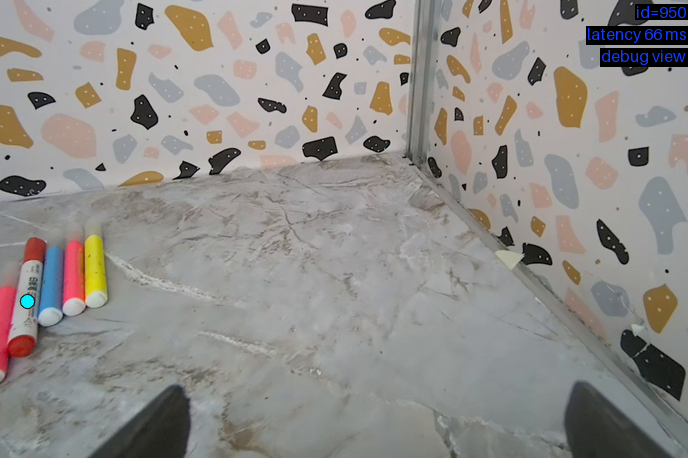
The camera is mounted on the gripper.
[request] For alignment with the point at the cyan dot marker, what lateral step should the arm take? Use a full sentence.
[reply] With respect to the gripper tips, the lateral displacement of the point at the cyan dot marker is 28.8 centimeters left.
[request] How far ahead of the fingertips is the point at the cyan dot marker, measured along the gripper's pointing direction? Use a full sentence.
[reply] Depth-wise, along the approach, the point at the cyan dot marker lies in front of the fingers by 18.8 centimeters.
